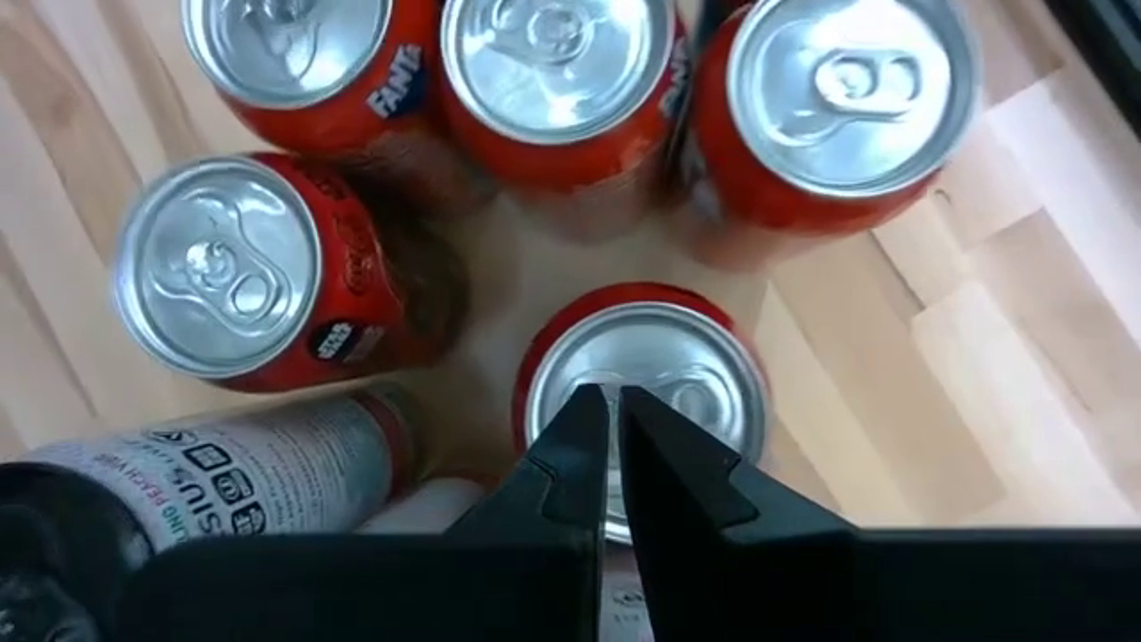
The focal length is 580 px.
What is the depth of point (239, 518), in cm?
12.3
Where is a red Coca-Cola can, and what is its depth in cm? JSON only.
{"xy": [838, 82], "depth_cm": 12.9}
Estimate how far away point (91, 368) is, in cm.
32.1
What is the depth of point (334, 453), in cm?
17.0
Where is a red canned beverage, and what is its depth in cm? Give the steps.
Pixel: (567, 70)
Opposite edges: (448, 120), (674, 120)
Size in the image = 674 - 448 = 226 px
Actual size ≈ 5.6 cm
Distance from the camera = focal length × actual size / size in the image = 580 × 5.6 / 226 = 14.4 cm
